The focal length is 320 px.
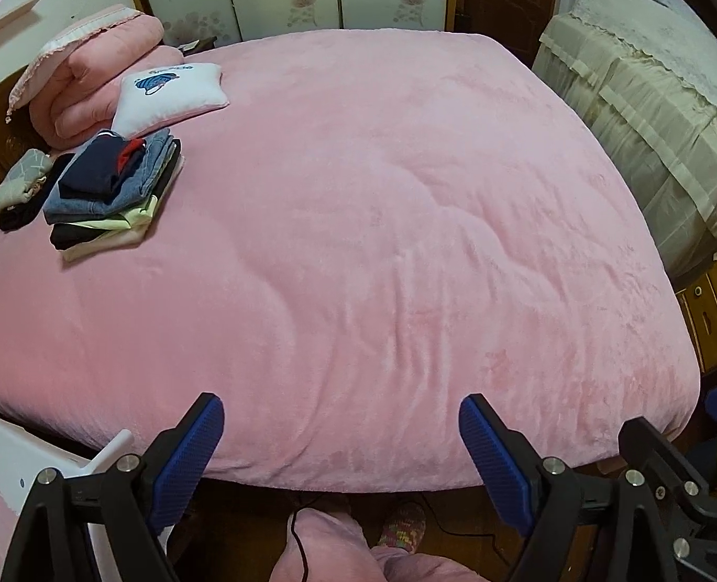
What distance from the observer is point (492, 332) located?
432 mm

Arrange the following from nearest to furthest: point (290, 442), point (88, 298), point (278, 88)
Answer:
point (290, 442) < point (88, 298) < point (278, 88)

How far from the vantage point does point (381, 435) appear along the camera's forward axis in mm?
373

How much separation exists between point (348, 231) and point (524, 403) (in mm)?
378

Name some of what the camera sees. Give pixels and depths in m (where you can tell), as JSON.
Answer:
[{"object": "pink bed cover", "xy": [366, 244], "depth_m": 0.509}, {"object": "grey pouch", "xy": [20, 179]}, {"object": "rolled pink quilt", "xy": [88, 77]}, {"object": "white cushion", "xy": [172, 95], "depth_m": 0.727}]

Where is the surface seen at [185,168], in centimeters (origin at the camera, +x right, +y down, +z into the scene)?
(-40.4, -29.8, 64.7)

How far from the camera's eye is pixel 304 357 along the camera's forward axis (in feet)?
1.382

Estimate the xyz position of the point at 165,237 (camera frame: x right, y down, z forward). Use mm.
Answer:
(-370, -110, 538)

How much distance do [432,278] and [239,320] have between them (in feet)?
0.961

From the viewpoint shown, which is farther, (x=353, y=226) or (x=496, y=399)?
(x=353, y=226)

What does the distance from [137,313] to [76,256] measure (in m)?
0.286

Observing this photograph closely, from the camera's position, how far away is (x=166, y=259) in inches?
20.05

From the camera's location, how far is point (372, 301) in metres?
0.459

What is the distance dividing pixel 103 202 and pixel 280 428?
53.9 centimetres

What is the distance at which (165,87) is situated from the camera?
2.372ft

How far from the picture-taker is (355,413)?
0.385 meters

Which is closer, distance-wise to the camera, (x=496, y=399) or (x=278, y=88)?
(x=496, y=399)

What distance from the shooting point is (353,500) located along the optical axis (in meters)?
0.761
